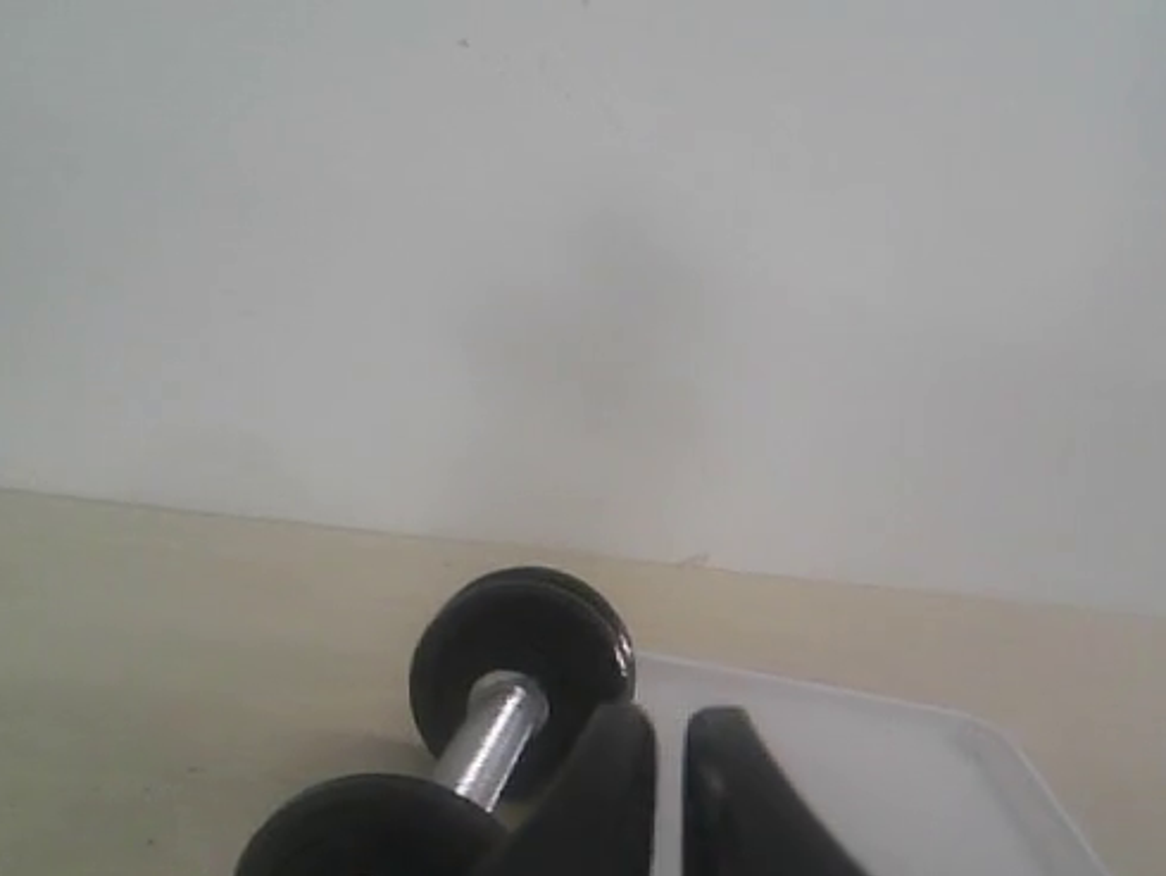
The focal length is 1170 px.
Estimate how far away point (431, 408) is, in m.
0.68
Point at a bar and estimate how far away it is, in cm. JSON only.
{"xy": [489, 736], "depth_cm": 43.1}
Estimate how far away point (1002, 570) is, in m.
0.88
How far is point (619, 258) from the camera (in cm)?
67.4
